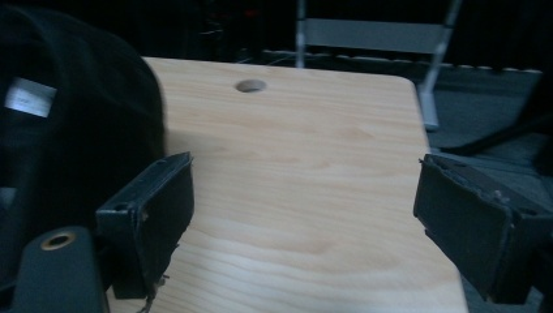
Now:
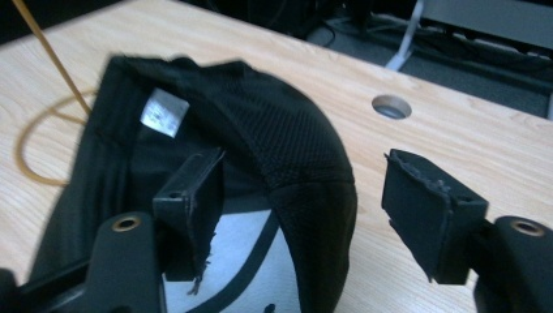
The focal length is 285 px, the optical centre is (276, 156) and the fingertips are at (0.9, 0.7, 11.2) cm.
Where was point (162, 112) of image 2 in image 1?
[30, 98]
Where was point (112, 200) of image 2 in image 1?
out of view
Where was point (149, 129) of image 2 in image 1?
[19, 112]
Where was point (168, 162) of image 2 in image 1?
[34, 136]
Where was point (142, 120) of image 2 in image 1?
[9, 105]
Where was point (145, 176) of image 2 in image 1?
[14, 150]
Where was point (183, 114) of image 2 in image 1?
[52, 97]
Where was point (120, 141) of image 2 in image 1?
out of view
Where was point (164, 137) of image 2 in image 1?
[35, 117]
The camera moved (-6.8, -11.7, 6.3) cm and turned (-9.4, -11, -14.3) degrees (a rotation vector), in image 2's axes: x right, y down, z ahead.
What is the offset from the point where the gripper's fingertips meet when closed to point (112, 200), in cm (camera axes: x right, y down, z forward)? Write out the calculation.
Match in image 1: out of view, so can't triangulate
Estimated depth ≈ 20.0 cm
Right of the camera = (x - centre x) · depth / focal length = (112 - 276) · 20.0 / 285 = -11.5 cm
Down from the camera = (y - centre y) · depth / focal length = (200 - 156) · 20.0 / 285 = 3.1 cm
From the fingertips = (right, down, depth) - fingertips = (-11.5, 3.1, 20.0) - (0.9, 0.7, 11.2) = (-12.4, 2.4, 8.8) cm
Would closing now pinch that exact spot? no
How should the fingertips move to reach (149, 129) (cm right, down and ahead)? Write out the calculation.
Match in image 1: (19, 112)
Lens distortion: small
Without the rotation = (19, 112) rotated by (9.4, 11, 14.3) degrees = (116, 20)
Parallax in y = 20 - 129 = -109 px
Pixels from centre = 20 - 156 = -136 px
Depth = (focal length · move down - pixels from centre · move ahead) / parallax = (285 · (-11.7) - (-136) · 6.3) / (-109) = (-3334.5 - (-856.8)) / (-109) = -2477.7 / (-109) = 22.7 cm
Right of the camera = (x - centre x) · depth / focal length = (149 - 276) · 22.7 / 285 = -10.1 cm
Down from the camera = (y - centre y) · depth / focal length = (129 - 156) · 22.7 / 285 = -2.2 cm
From the fingertips = (right, down, depth) - fingertips = (-10.1, -2.2, 22.7) - (0.9, 0.7, 11.2) = (-11.0, -2.9, 11.5) cm
Would closing now pinch that exact spot? no
